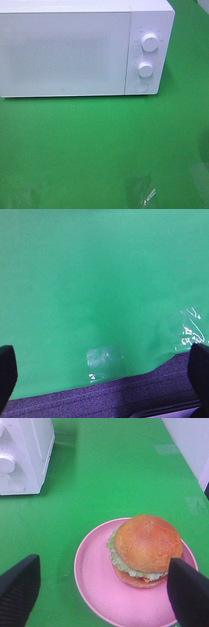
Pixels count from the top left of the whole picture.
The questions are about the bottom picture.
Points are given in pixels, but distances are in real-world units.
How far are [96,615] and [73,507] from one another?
246mm

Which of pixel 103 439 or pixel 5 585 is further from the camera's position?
pixel 103 439

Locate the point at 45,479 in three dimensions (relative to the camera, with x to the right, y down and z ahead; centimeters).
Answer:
(-15.5, -11.3, 57.1)

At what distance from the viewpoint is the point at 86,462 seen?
0.621m

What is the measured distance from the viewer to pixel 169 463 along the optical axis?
0.612 meters

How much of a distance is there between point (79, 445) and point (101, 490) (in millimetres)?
229

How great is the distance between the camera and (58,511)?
19.51 inches

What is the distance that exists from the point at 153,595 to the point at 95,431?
1.934ft

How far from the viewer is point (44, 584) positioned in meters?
0.381

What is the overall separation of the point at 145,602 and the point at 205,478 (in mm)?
361

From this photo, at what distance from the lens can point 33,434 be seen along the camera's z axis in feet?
1.534

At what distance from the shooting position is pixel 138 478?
22.38 inches

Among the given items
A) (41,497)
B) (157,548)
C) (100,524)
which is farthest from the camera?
(41,497)

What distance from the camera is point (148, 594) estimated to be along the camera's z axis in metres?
0.362

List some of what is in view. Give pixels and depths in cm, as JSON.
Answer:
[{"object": "burger", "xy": [146, 551], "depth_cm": 31.4}, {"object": "pink plate", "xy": [97, 592], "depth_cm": 36.7}]

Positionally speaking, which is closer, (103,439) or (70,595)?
(70,595)

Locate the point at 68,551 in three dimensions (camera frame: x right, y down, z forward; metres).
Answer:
(-0.069, 0.056, 0.424)

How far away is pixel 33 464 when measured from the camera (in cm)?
46.5
